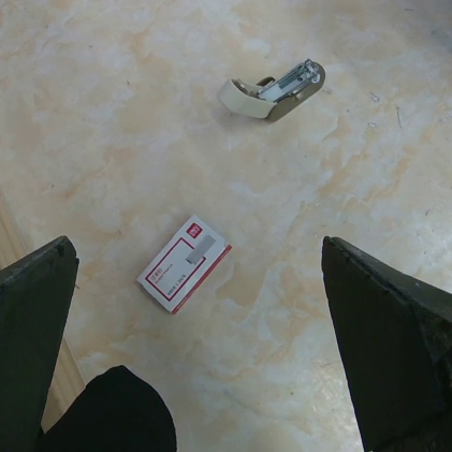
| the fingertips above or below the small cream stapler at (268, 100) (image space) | below |
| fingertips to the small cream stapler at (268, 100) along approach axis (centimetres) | 19.2 |
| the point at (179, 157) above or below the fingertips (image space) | above |
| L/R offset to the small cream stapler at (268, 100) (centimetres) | right: 5.5 |
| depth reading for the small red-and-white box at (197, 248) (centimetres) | 32.2 |
